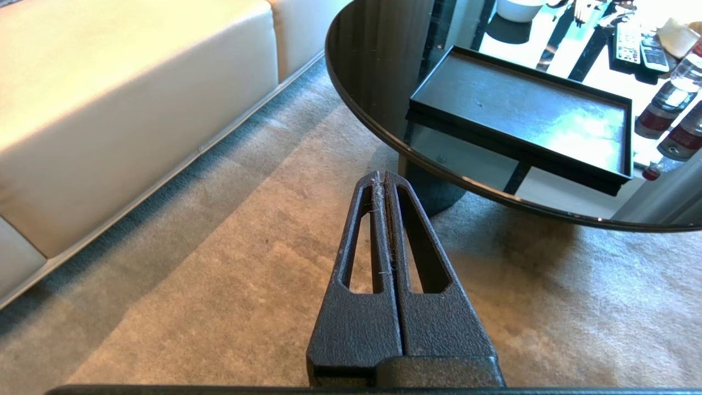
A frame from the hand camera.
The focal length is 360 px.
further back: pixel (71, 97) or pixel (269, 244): pixel (269, 244)
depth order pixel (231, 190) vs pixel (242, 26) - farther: pixel (231, 190)
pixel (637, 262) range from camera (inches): 38
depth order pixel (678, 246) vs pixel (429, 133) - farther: pixel (678, 246)
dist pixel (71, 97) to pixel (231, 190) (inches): 19
